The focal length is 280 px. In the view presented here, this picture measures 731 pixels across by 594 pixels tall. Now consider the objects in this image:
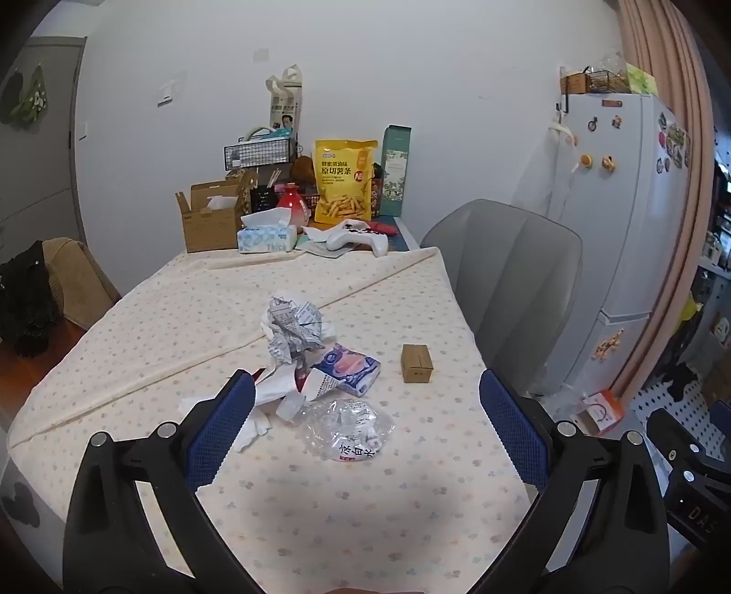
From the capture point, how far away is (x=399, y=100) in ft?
2.960

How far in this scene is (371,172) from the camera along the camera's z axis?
0.874 metres

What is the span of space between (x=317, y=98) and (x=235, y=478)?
3.783ft

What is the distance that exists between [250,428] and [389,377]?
0.178 m

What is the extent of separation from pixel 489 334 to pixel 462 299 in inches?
5.02

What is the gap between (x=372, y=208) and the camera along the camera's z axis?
98.4 centimetres

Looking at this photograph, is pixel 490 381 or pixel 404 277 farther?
pixel 404 277

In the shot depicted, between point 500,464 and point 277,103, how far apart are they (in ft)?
3.742

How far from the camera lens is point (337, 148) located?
0.820 m

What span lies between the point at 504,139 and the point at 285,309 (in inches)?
46.36

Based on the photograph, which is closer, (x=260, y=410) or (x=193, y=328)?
(x=260, y=410)

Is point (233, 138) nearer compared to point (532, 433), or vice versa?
point (532, 433)

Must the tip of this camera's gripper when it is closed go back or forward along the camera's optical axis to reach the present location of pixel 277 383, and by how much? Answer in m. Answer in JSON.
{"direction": "forward", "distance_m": 0.102}

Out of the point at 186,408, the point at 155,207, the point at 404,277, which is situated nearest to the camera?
the point at 186,408

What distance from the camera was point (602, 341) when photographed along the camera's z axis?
80.6 centimetres

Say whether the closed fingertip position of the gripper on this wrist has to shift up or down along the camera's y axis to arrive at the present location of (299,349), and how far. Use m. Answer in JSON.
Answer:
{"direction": "down", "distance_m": 0.024}

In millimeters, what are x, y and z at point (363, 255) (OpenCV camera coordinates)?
(-4, -90, 671)

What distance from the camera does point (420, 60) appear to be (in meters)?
0.815

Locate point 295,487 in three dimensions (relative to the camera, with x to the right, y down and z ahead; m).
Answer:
(-0.063, 0.176, 0.205)

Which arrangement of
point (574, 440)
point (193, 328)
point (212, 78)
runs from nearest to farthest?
point (574, 440), point (193, 328), point (212, 78)

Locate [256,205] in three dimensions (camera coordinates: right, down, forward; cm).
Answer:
(-38.9, -30.9, 91.6)

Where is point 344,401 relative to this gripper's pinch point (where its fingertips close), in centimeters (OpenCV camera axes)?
(-2.2, 8.0, 15.0)

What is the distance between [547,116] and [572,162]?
0.875 feet

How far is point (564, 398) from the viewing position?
2.780ft

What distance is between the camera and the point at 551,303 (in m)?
0.503

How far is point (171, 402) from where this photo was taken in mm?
263

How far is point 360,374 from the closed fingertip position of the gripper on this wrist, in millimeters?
190
